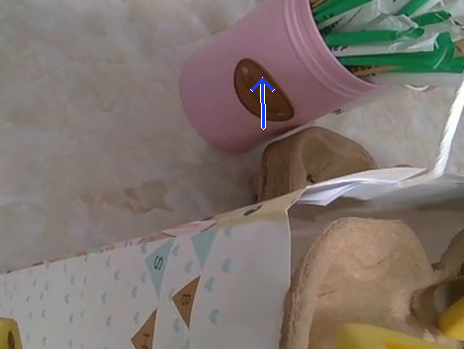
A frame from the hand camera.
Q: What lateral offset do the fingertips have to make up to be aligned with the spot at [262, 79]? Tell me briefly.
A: Approximately 62 millimeters to the right.
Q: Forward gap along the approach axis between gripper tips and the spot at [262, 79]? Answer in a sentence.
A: The spot at [262, 79] is 299 millimeters ahead.
